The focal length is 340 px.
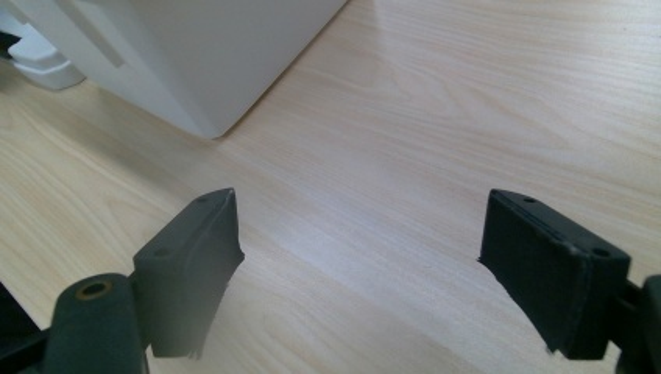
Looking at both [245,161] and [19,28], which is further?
[19,28]

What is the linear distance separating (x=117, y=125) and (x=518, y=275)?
0.276 meters

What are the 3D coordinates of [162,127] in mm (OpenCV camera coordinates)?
(-122, -44, 246)

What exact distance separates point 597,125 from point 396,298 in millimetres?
155

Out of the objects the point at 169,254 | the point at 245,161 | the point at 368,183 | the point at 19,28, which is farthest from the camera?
the point at 19,28

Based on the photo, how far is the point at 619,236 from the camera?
0.164 m

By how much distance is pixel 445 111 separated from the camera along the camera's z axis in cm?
21.7

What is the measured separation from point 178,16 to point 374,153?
0.418ft

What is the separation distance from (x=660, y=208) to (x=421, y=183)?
11.5 centimetres

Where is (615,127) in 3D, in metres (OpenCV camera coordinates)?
(0.163, -0.034, 0.193)

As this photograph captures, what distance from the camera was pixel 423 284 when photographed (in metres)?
0.168

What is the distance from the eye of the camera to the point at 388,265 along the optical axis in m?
0.175

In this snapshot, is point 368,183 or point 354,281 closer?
point 354,281

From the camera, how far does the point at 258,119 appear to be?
0.776 ft

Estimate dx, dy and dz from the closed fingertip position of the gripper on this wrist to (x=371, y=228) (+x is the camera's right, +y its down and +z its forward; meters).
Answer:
(0.014, 0.016, 0.073)

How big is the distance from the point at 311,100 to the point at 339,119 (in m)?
0.027

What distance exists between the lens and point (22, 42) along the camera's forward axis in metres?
0.284

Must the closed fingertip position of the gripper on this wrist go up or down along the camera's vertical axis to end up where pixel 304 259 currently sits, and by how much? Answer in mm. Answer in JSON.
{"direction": "down", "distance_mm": 33}

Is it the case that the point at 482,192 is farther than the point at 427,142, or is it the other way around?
the point at 427,142

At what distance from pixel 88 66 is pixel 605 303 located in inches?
11.82

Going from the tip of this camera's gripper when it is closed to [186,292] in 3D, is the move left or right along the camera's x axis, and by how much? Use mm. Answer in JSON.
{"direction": "left", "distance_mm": 37}

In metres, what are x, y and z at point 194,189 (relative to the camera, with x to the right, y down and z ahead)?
(-0.086, 0.002, 0.215)

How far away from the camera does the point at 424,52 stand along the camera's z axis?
24.5 centimetres

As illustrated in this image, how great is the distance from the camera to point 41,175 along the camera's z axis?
0.241 m

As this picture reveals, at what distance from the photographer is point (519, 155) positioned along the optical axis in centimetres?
19.4

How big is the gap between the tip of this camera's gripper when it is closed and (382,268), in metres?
0.074

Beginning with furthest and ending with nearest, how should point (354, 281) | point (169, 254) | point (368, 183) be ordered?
point (368, 183) → point (354, 281) → point (169, 254)
